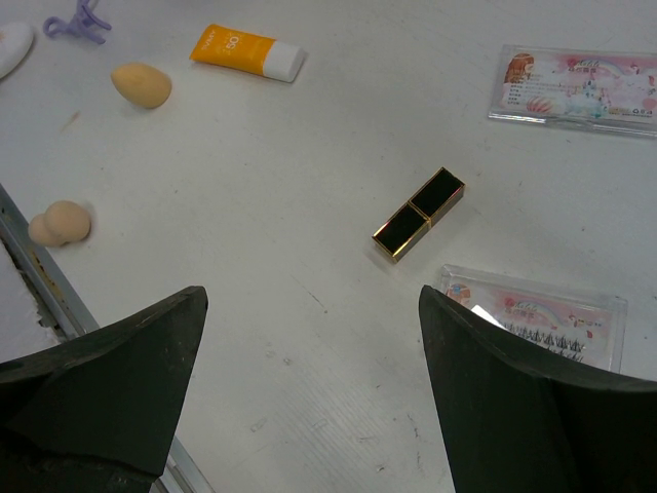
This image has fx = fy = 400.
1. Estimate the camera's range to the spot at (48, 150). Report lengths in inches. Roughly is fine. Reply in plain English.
The spot at (48, 150) sits about 17 in away.
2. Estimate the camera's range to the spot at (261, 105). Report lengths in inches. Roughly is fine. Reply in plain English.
The spot at (261, 105) sits about 15 in away.
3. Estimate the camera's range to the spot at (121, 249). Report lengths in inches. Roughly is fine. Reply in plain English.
The spot at (121, 249) sits about 15 in away.
